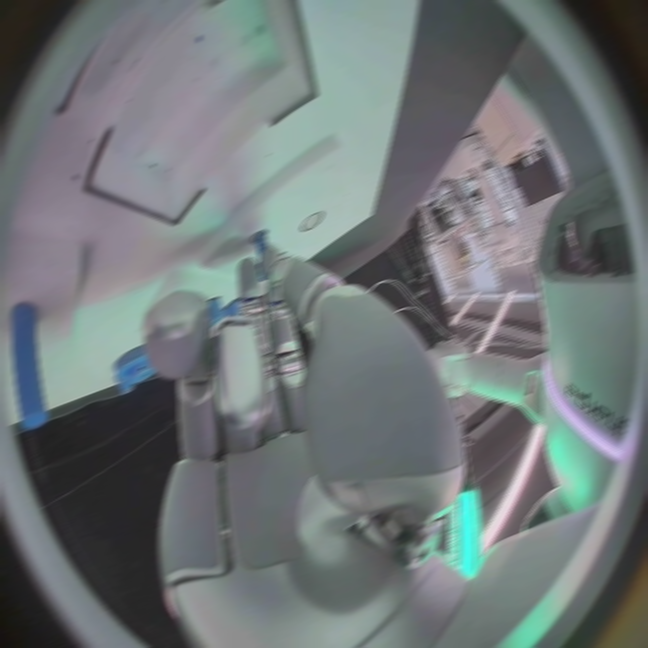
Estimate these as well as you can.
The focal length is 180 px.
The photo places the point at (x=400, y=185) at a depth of 7.7 inches.
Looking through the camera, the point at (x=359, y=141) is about 3.8 inches away.
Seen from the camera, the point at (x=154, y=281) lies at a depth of 3.5 inches.
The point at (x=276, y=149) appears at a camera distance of 2.8 inches.
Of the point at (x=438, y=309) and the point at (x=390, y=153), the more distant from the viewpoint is the point at (x=438, y=309).
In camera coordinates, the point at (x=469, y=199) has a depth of 86.7 inches.
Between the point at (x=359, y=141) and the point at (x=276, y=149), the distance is 2.4 inches.
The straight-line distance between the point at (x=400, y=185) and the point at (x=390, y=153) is 3.4 inches.
